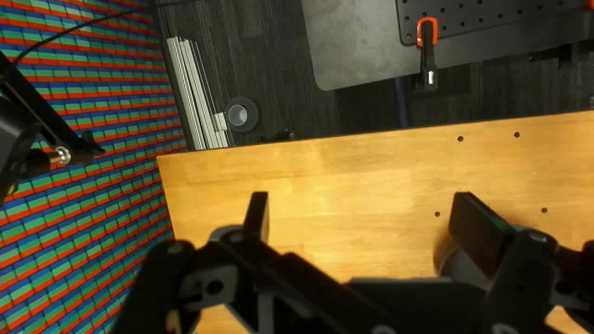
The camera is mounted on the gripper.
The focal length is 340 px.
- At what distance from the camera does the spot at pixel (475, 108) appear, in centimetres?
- I'd estimate 121.6 centimetres.
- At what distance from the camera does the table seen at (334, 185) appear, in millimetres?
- Around 625 millimetres.
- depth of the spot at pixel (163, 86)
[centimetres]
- Maybe 126.5 centimetres.
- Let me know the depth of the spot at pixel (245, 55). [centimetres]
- Its depth is about 135.5 centimetres.
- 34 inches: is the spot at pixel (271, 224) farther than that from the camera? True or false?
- False.
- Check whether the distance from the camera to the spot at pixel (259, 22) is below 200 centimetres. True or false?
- True.
